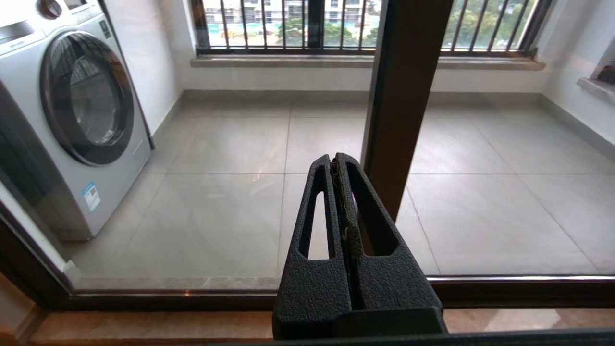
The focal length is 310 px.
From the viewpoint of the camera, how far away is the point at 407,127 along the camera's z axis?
57.6cm

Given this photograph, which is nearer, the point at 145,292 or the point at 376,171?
the point at 376,171

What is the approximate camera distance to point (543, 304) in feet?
3.494

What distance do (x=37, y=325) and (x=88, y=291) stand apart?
0.148 m

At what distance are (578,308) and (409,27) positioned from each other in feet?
4.097

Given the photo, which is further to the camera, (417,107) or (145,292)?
(145,292)

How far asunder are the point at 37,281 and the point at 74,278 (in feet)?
0.514

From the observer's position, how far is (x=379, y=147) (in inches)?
23.98

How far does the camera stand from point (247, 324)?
974 millimetres

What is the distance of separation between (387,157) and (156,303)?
89.8cm

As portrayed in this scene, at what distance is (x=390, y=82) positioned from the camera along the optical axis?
52.8cm

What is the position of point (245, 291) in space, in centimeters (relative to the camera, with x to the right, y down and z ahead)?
(-18.0, 38.0, 99.3)

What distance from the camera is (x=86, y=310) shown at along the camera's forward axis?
103.2 centimetres

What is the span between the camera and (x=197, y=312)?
101.4 cm

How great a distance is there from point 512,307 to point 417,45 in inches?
40.75

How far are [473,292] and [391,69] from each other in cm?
86.5

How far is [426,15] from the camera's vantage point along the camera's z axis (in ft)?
1.495

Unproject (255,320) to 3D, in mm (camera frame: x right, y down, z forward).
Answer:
(-146, 470, 984)

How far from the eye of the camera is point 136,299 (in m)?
1.032

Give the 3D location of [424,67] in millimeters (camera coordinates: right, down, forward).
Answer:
(204, -172, 508)

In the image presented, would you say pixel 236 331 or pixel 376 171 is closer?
pixel 376 171
